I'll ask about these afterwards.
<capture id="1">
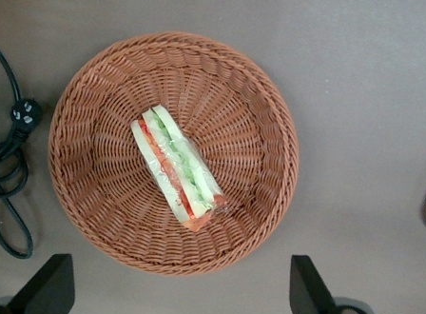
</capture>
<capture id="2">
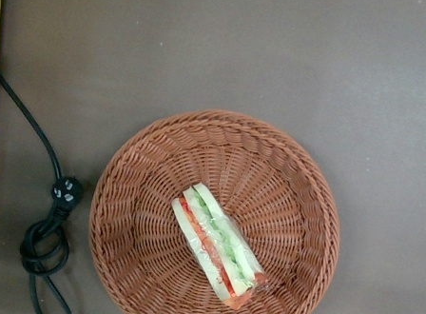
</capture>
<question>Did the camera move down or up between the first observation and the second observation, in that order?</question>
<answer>up</answer>
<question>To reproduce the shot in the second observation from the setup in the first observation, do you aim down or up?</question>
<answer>up</answer>
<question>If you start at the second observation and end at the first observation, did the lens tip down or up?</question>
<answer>down</answer>
